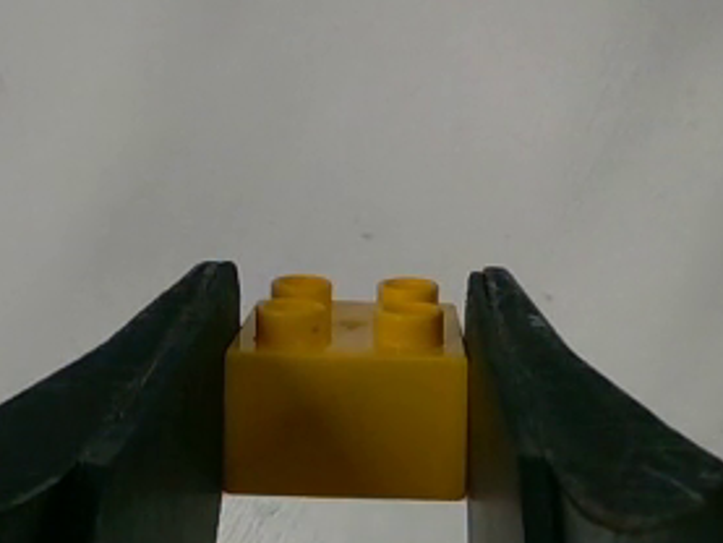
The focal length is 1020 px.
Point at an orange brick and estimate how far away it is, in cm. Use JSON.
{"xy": [345, 387], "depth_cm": 12.7}
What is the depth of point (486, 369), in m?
0.11
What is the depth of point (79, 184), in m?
0.39
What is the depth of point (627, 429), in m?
0.09
